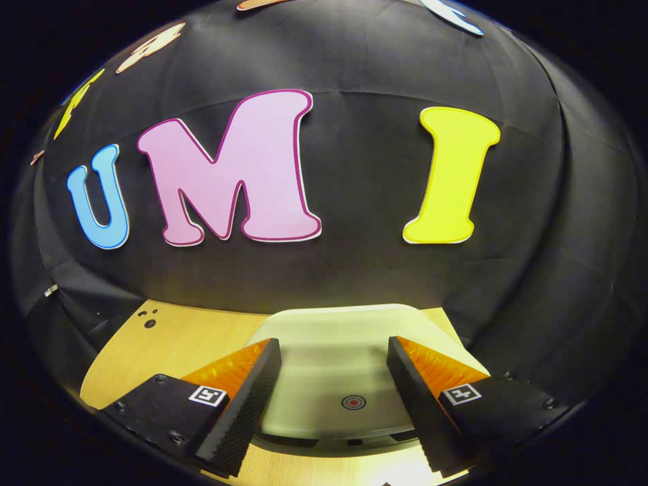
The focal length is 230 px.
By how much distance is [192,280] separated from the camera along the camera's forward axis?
0.505 metres

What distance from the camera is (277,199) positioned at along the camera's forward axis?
0.359 metres

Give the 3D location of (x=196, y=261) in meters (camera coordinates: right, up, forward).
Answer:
(-0.301, -0.046, 0.455)

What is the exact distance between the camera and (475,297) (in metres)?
0.493

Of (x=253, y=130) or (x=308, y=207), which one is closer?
(x=253, y=130)

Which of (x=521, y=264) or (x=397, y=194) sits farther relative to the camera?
(x=521, y=264)

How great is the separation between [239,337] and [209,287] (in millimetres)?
179

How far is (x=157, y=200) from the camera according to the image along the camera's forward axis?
35.5cm

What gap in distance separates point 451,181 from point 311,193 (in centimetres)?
24.4

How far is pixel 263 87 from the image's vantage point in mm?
248

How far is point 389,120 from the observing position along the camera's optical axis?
0.275 m

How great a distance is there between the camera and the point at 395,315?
0.244 meters

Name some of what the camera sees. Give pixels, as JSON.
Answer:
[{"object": "lid", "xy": [332, 365]}]

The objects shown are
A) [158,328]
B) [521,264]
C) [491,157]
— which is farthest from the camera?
[158,328]

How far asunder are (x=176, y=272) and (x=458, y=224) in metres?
0.680

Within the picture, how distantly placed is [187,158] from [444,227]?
49.6 cm

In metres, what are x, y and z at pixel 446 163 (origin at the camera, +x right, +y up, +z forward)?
(0.202, 0.151, 0.303)

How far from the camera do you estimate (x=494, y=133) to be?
253 mm
